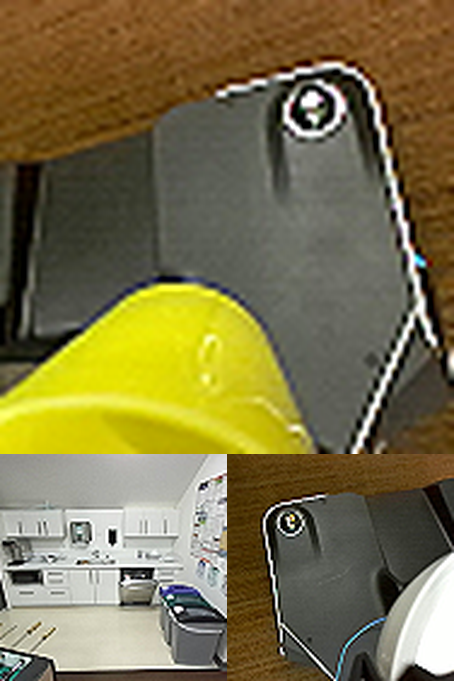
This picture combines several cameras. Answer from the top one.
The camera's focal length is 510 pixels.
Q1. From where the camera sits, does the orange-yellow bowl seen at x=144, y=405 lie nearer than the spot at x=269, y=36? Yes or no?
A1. Yes

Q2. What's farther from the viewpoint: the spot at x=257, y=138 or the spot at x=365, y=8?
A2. spot at x=365, y=8

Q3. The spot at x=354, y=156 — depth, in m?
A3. 0.48

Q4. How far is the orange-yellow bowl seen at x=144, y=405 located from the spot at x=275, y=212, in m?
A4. 0.40

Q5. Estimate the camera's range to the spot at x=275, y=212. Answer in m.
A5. 0.48

